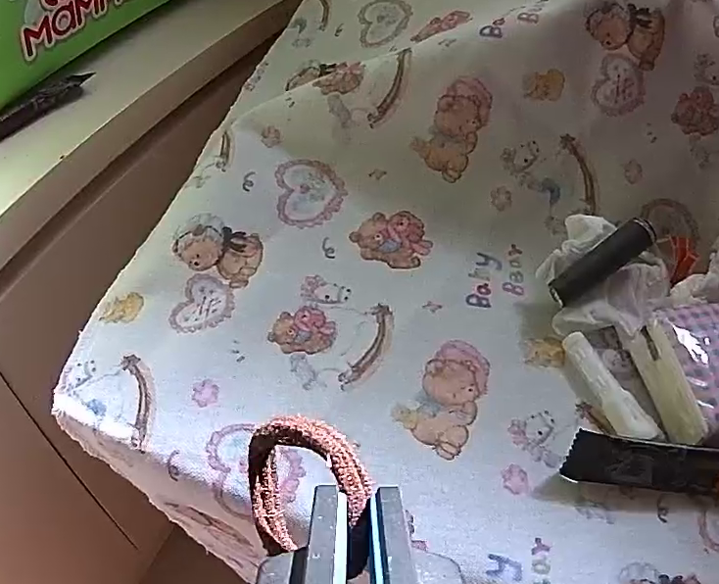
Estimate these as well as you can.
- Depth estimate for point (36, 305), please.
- 28.3 cm.
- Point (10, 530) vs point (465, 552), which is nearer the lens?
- Point (465, 552).
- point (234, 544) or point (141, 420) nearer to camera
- Point (141, 420).
